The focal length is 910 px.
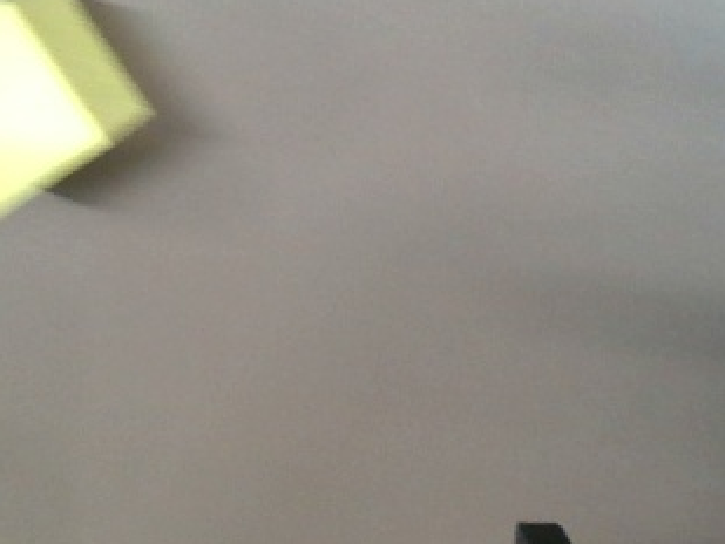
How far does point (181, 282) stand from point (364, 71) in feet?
0.393

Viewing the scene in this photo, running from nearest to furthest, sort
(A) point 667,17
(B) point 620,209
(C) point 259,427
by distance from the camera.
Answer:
(A) point 667,17 → (B) point 620,209 → (C) point 259,427

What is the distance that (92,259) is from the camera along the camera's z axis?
0.388 m

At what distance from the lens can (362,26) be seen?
34.9 centimetres

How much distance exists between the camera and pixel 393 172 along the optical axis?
1.210 ft

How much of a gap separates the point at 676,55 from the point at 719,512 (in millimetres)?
206

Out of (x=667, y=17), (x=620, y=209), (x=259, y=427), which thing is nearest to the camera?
(x=667, y=17)

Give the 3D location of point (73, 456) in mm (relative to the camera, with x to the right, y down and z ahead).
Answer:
(-136, 86, 424)

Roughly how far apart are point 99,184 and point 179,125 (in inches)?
1.72

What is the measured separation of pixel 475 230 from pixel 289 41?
10.7 cm

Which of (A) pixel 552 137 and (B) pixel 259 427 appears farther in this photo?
(B) pixel 259 427

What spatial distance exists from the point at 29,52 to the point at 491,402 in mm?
238

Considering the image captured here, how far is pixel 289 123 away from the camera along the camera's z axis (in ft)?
1.192

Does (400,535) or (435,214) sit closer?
(435,214)

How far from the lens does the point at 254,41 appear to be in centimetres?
35.2

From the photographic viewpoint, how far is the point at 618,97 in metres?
0.355

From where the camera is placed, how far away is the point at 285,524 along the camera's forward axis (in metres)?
0.432

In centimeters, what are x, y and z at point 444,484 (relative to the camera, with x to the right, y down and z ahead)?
(3.6, 9.6, 42.0)

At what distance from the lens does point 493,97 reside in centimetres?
35.6

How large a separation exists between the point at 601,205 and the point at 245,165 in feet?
0.476

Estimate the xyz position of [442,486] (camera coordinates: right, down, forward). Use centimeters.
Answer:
(3.5, 9.7, 42.1)

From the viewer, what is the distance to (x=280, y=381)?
1.328 ft

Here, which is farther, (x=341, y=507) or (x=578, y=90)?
(x=341, y=507)
